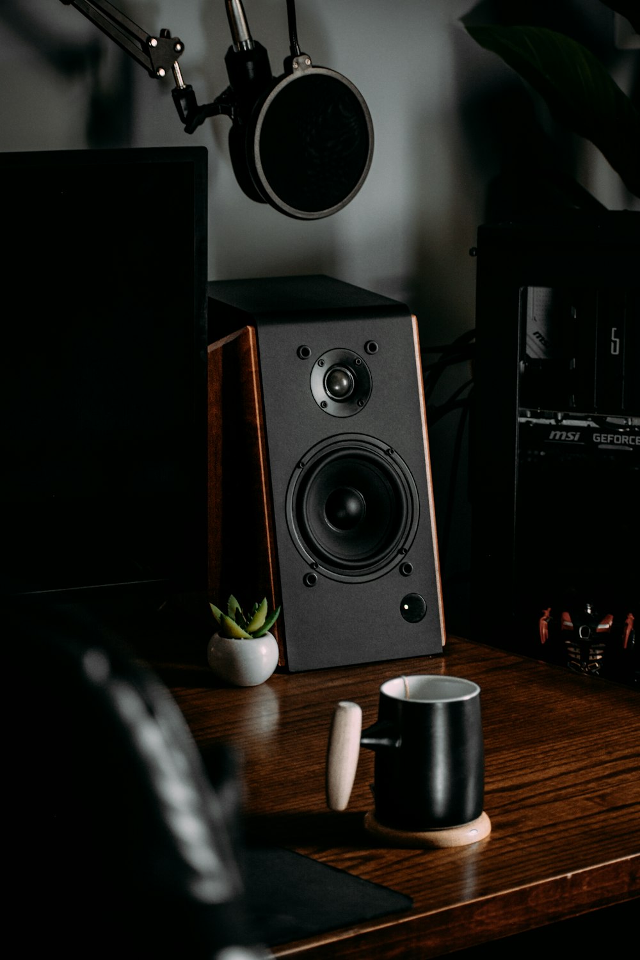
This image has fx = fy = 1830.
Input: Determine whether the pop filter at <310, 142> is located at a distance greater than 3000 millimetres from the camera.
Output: No.
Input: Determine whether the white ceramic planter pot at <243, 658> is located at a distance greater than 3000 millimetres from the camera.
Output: No.
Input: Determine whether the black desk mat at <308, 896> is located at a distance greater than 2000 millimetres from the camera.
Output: No.
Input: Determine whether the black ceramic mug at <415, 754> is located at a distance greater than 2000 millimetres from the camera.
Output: No.
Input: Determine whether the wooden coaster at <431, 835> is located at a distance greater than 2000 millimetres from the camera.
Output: No.
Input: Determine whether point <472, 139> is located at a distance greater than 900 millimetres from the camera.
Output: Yes.
